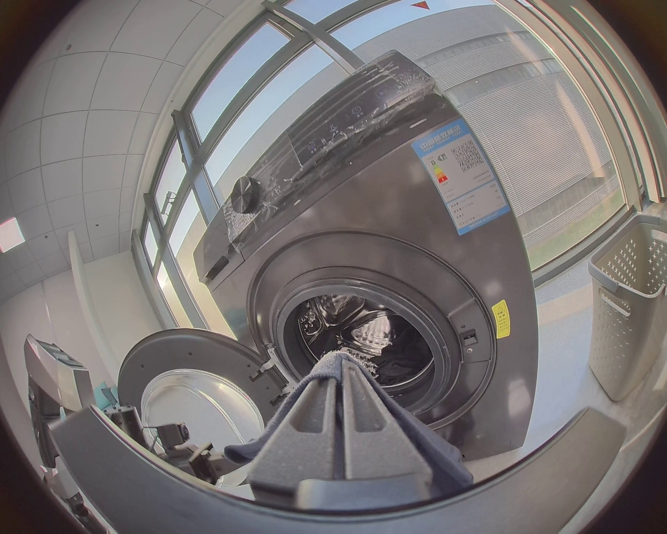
### If I'm looking through this camera, how far away is the spot at (247, 291)?
a. 98.9 centimeters
b. 69.3 centimeters
c. 34.1 centimeters
d. 48.6 centimeters
c

### How much distance separates the camera from the spot at (465, 221)?
a. 16.5 centimeters
b. 34.8 centimeters
a

### depth check: the spot at (211, 156) beyond the spot at (471, 195)?
a. No
b. Yes
b

